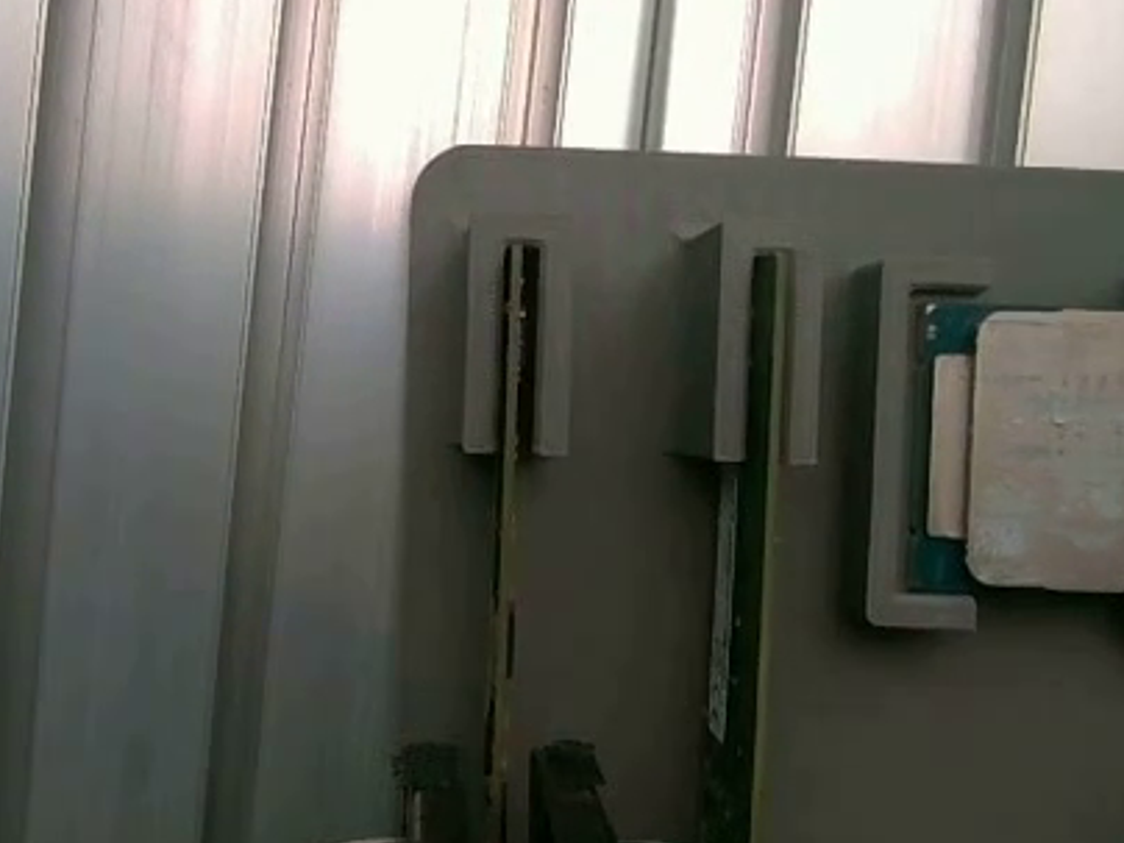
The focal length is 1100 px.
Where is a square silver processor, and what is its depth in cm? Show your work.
Pixel: (1103, 438)
Edges: (1085, 312), (1085, 591)
Apparent size = 591 - 312 = 279 px
True size: about 4.3 cm
Depth = focal length * true size / apparent size = 1100 * 4.3 / 279 = 17.0 cm
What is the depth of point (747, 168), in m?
0.18
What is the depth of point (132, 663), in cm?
18.8
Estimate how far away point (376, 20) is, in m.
0.18
